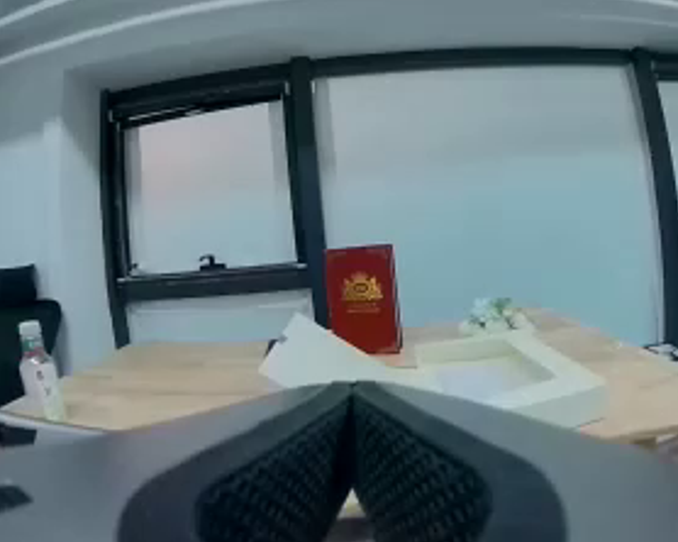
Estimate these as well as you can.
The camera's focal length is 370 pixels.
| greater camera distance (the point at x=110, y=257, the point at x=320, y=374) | the point at x=110, y=257 |
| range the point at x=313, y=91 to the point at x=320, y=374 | 1.2 metres |
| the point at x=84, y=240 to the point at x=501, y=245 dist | 1.7 metres |
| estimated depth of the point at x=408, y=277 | 1.5 metres |
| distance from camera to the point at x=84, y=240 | 1.3 metres |
